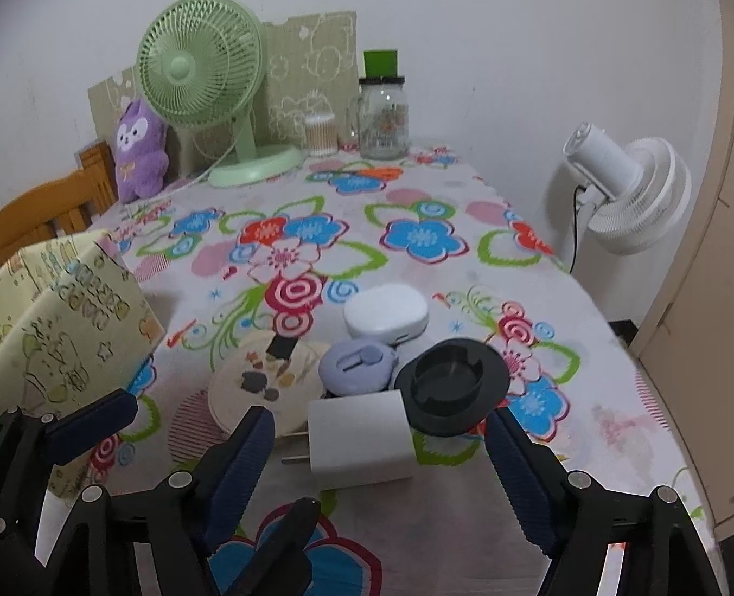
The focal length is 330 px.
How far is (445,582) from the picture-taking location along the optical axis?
0.330 feet

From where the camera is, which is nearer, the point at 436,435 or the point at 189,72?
the point at 436,435

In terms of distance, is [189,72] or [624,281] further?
[624,281]

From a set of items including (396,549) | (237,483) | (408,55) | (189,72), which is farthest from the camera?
(408,55)

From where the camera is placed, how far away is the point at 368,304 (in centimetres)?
21.5

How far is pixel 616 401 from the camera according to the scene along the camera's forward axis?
15.9 centimetres

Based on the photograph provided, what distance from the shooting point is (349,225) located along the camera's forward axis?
1.111 ft

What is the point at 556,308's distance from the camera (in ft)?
0.742

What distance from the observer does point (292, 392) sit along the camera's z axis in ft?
0.578

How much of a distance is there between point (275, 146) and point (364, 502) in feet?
2.012

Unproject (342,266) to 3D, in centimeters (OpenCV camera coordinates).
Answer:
(-2.1, -2.7, 28.2)

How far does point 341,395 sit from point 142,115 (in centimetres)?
66.4

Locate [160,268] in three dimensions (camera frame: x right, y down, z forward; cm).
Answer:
(-22.1, -3.5, 31.0)

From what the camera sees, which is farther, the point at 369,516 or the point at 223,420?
the point at 223,420

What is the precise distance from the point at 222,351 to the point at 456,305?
0.554 ft

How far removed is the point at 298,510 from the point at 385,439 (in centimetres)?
5.6

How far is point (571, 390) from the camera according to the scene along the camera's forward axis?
17.0cm

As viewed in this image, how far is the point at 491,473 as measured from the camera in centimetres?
13.9

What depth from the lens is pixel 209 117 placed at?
1.313ft

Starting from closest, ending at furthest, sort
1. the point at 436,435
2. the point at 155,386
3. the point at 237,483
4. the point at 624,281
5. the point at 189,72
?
the point at 237,483, the point at 436,435, the point at 155,386, the point at 189,72, the point at 624,281

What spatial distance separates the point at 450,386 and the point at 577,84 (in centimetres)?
76.2

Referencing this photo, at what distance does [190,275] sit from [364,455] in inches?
9.91

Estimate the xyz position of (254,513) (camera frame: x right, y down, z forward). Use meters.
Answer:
(-0.056, 0.103, 0.130)
